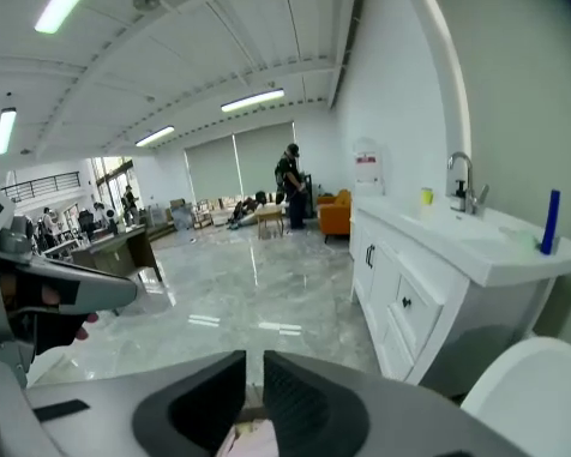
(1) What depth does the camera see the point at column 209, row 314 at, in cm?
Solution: Approximately 131.6 centimetres.
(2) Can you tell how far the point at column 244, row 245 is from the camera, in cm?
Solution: Maybe 312.6 centimetres.
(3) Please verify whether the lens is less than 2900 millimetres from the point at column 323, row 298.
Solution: Yes.
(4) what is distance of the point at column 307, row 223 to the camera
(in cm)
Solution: It's about 416.1 centimetres away.
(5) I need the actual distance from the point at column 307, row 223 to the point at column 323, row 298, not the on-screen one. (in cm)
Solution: Roughly 279.4 centimetres in a straight line.
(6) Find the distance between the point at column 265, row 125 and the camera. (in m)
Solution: Looks like 4.835 metres.
